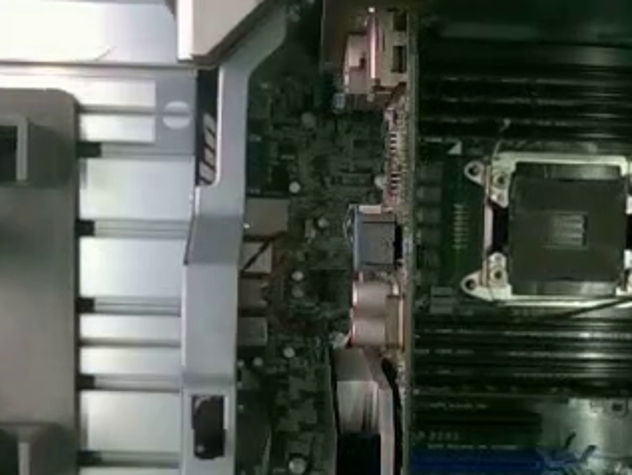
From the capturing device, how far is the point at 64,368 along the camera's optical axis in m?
0.400

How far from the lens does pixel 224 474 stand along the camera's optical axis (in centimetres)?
23.6

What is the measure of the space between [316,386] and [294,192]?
0.096 meters

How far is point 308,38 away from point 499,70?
0.094 meters

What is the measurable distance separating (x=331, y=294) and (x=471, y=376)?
0.262ft

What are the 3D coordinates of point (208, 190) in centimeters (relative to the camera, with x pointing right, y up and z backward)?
(-3.4, 1.5, -25.2)

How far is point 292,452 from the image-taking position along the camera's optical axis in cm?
38.6

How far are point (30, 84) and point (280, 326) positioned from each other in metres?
0.178

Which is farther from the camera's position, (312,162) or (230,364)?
(312,162)

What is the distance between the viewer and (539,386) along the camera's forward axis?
384 millimetres

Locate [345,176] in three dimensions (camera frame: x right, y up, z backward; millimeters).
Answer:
(15, 29, -386)

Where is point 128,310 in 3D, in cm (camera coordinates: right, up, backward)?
(-9.6, -3.8, -40.6)

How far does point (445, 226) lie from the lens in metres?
0.386

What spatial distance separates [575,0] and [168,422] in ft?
0.908

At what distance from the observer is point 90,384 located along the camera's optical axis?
0.405 metres

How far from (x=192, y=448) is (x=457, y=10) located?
22.0 cm

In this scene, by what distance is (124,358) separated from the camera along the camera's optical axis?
0.406 meters

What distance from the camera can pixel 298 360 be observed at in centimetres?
38.5

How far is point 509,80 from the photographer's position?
385 mm

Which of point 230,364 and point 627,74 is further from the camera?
point 627,74
